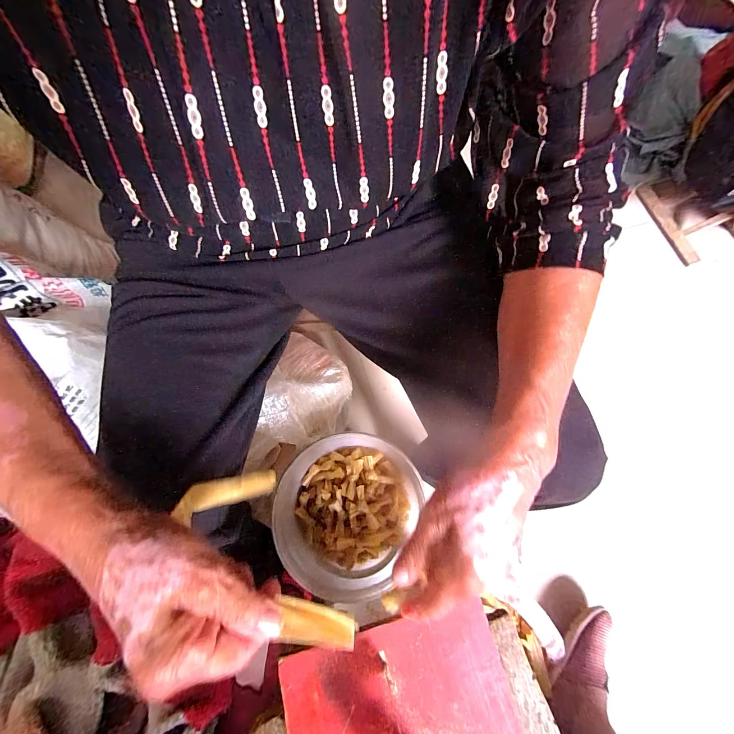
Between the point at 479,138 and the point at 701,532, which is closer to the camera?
the point at 479,138

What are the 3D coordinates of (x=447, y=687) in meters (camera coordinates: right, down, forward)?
(0.061, 0.245, 0.242)

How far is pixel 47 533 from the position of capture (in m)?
0.169

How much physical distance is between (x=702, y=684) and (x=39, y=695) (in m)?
1.753

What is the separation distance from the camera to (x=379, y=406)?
75.8cm

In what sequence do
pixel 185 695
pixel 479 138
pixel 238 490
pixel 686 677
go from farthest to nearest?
pixel 686 677
pixel 185 695
pixel 238 490
pixel 479 138

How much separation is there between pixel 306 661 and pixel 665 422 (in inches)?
63.88

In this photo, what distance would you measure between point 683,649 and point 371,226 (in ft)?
5.694

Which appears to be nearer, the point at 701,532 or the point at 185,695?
the point at 185,695

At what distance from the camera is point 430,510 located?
0.225 meters

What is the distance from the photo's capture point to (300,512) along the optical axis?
1.978ft

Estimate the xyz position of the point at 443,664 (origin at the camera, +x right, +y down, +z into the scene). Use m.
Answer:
(0.059, 0.231, 0.247)

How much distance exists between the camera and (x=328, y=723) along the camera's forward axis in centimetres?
23.3

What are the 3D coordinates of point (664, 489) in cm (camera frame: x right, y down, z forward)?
(119.3, 48.9, 127.1)

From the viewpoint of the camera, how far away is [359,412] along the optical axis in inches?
29.41

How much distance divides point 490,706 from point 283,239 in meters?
0.418

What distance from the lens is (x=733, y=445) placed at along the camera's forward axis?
1.107m

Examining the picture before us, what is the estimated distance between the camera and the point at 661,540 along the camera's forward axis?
1.243 metres

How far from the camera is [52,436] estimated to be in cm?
19.2

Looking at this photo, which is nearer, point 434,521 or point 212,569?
point 212,569

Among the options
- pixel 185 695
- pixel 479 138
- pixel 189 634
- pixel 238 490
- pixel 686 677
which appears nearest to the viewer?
pixel 189 634

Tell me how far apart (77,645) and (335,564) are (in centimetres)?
41.4

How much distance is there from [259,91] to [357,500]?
55.7cm
